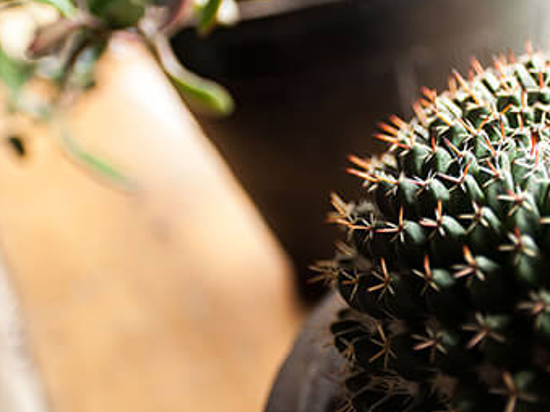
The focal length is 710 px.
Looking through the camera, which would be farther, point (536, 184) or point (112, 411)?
point (112, 411)

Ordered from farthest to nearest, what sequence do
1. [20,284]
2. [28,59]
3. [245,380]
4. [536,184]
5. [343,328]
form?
[20,284] → [245,380] → [28,59] → [343,328] → [536,184]

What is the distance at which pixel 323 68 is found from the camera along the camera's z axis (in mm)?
539

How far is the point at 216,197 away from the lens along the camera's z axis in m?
0.95

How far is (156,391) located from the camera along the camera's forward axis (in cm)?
67

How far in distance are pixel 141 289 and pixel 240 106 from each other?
12.6 inches

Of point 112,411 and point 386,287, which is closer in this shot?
point 386,287

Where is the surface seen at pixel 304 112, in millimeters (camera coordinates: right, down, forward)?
(24, -75, 564)

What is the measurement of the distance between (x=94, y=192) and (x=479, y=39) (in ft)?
2.12

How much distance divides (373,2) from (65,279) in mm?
534

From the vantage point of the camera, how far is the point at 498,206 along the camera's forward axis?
0.28 metres

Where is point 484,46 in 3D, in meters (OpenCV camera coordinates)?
(0.17, -0.13, 0.57)

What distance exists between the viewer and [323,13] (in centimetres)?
52

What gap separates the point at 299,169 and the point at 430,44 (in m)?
0.15

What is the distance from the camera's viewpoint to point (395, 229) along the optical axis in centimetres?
30

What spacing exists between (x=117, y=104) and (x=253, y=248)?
525 millimetres

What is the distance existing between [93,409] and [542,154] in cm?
51

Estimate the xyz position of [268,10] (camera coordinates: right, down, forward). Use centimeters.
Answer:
(0, -15, 54)

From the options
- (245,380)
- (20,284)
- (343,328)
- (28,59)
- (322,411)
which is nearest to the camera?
(343,328)

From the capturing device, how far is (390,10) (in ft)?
1.68

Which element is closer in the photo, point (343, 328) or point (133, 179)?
point (343, 328)

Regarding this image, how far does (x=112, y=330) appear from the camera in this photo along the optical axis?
767 millimetres

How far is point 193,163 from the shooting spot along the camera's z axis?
1.04 meters
